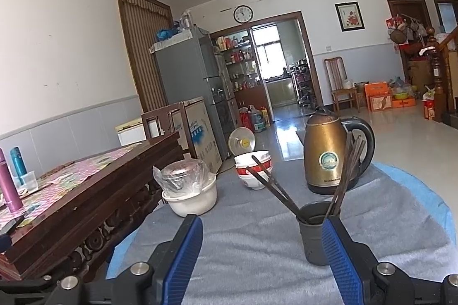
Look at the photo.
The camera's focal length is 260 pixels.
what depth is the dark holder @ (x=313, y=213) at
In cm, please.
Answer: 47.2 cm
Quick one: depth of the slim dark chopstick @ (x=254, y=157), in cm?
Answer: 80.2 cm
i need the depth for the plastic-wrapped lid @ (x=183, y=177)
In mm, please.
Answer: 714 mm
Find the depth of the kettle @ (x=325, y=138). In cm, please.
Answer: 65.5 cm
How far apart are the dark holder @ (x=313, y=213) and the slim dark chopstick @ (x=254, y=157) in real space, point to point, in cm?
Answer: 36.6 cm
